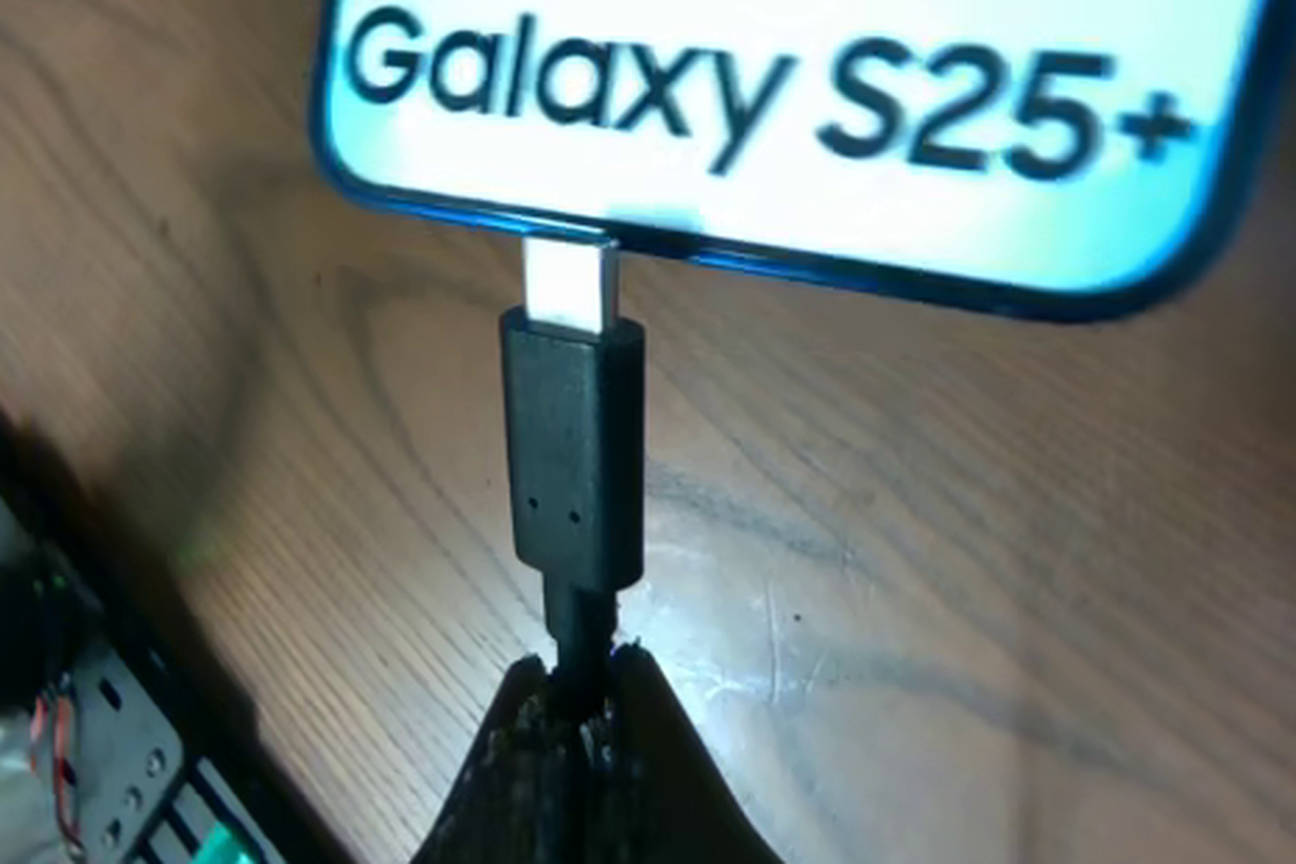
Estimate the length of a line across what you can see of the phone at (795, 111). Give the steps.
Real span ≈ 6.9 cm
Edge pixels: (313, 111), (1272, 111)
Span in pixels = 1272 − 313 = 959 px
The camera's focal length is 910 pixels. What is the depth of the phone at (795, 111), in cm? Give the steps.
Distance = focal length × real span ÷ span in pixels = 910 × 6.9 ÷ 959 = 6.5 cm
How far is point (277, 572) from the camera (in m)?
0.36
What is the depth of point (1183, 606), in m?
0.23
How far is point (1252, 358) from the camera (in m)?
0.22
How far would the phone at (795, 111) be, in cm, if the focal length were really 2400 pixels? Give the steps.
Distance = focal length × real span ÷ span in pixels = 2400 × 6.9 ÷ 959 = 17.3 cm
